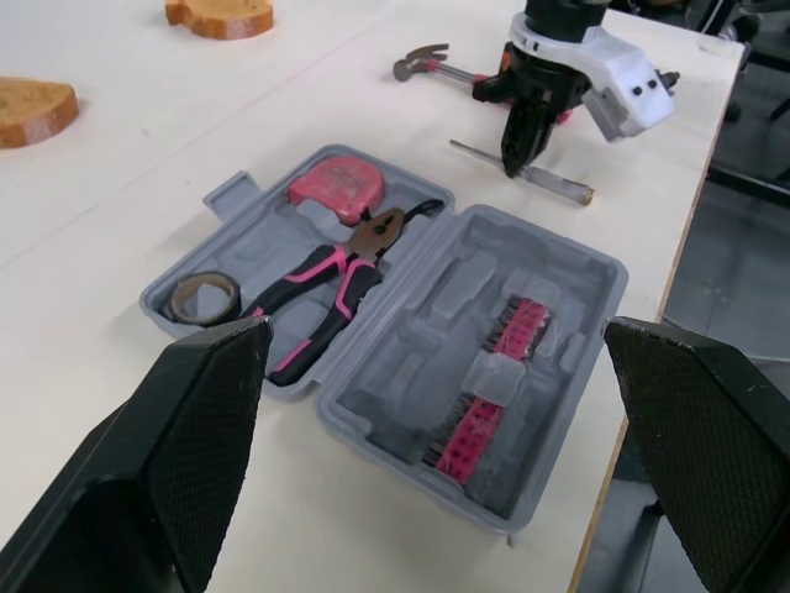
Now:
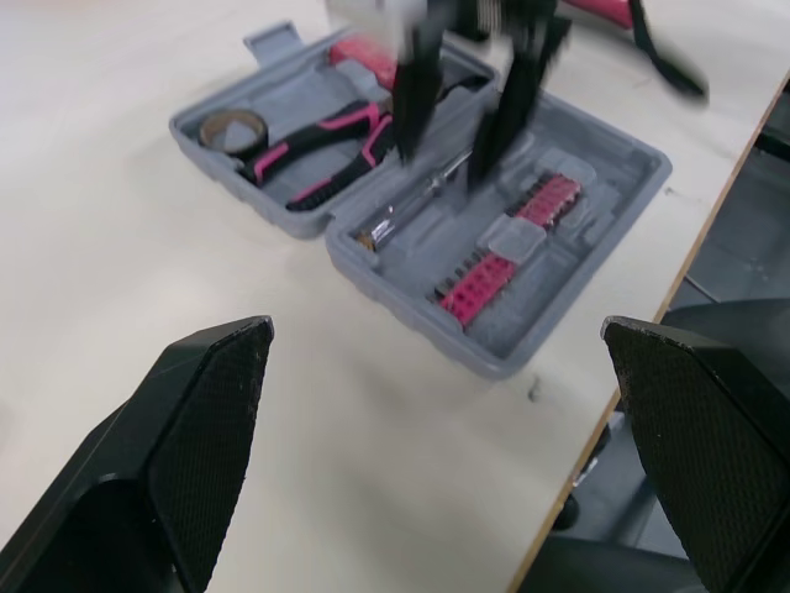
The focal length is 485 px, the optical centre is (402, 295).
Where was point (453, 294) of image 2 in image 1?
[448, 452]
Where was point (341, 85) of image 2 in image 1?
[304, 227]
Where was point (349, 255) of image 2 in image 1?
[342, 427]
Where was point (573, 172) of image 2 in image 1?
[539, 294]
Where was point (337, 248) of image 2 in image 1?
[329, 422]
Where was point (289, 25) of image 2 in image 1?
[246, 175]
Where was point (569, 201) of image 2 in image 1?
[541, 327]
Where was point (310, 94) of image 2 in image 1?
[275, 243]
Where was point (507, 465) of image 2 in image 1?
out of view
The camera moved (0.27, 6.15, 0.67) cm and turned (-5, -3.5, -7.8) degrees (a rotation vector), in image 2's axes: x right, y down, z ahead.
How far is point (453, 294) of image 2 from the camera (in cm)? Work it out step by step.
In image 1: (448, 452)
Lens distortion: small
Without the rotation = (448, 452) rotated by (5, 3.5, 7.8) degrees = (458, 414)
Disparity in y = 414 − 294 = 120 px
Pixels from centre = 414 − 295 = 119 px
Depth = (focal length × move down − pixels from centre × move ahead) / disparity = (485 × 6.15 − 119 × 0.67) / 120 = (2982.75 − 79.73) / 120 = 2903.02 / 120 = 24.2 cm
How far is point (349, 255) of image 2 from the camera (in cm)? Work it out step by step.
In image 1: (342, 427)
Lens distortion: small
Without the rotation = (342, 427) rotated by (5, 3.5, 7.8) degrees = (359, 375)
Disparity in y = 375 − 255 = 120 px
Pixels from centre = 375 − 295 = 80 px
Depth = (focal length × move down − pixels from centre × move ahead) / disparity = (485 × 6.15 − 80 × 0.67) / 120 = (2982.75 − 53.6) / 120 = 2929.15 / 120 = 24.4 cm
